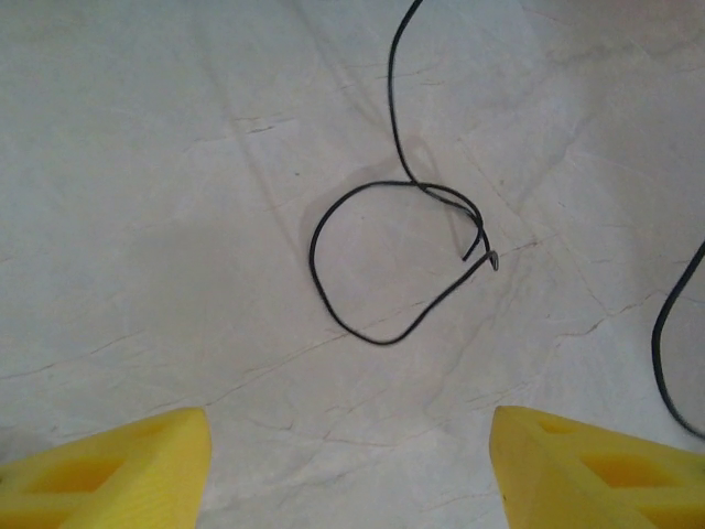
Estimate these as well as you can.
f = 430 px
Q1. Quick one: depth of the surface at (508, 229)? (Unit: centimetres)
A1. 18.6 centimetres

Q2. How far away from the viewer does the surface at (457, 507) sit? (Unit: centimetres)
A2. 18.2 centimetres

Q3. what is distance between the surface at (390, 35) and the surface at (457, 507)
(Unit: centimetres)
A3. 19.4 centimetres

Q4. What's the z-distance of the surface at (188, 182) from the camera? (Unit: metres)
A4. 0.143 metres

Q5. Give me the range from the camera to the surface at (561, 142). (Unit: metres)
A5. 0.194 metres

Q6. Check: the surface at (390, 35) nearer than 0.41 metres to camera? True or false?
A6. true

